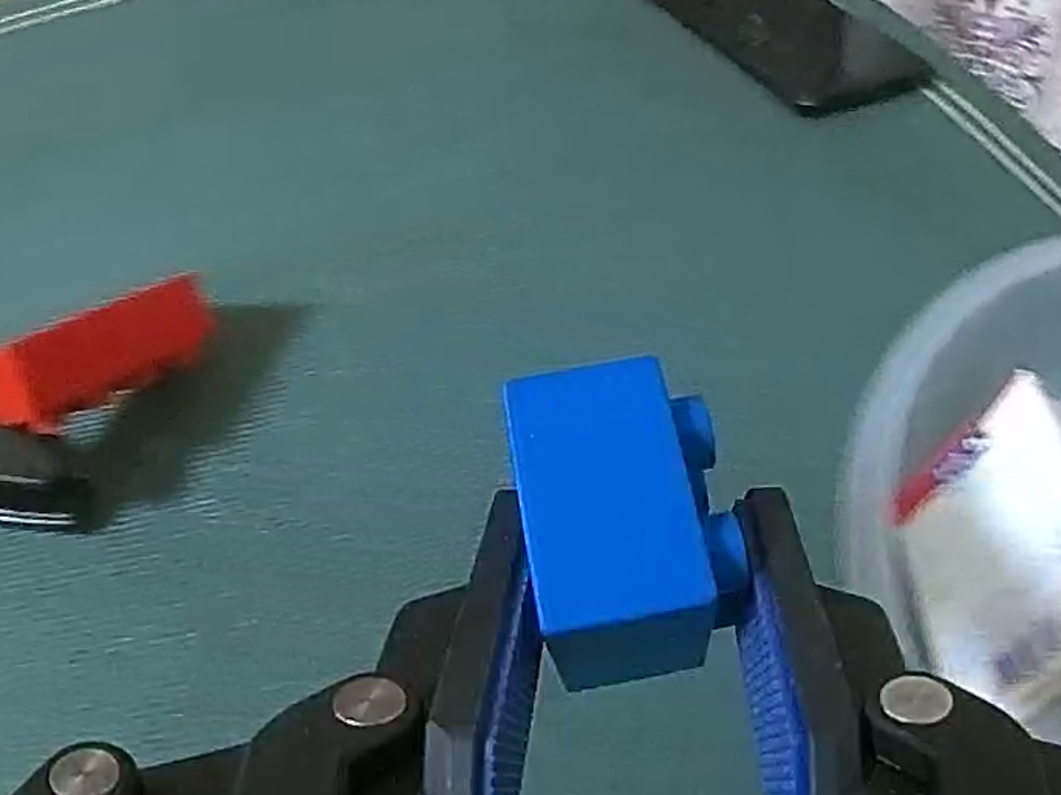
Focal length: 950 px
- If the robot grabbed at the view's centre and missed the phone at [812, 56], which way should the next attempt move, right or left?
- right
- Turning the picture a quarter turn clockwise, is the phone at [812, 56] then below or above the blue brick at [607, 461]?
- below
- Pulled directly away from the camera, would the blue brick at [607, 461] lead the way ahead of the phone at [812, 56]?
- no
